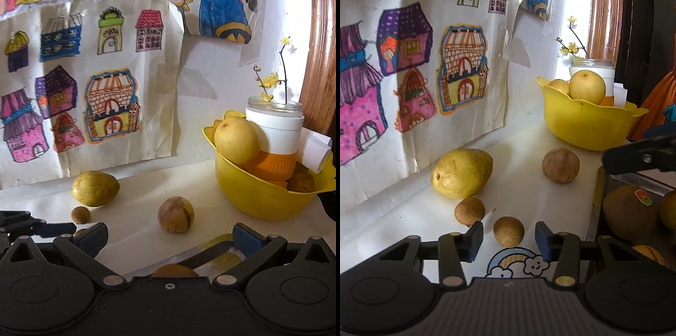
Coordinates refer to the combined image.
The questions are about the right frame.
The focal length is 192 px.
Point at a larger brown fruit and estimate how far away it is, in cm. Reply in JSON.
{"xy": [561, 165], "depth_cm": 22.9}
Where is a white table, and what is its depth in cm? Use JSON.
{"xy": [528, 186], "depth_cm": 23.6}
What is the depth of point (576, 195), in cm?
23.0
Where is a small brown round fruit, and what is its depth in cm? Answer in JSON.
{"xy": [508, 231], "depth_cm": 15.7}
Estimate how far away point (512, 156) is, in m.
0.288
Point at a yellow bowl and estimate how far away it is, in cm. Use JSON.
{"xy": [584, 124], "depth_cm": 27.3}
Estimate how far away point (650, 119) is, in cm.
59.4
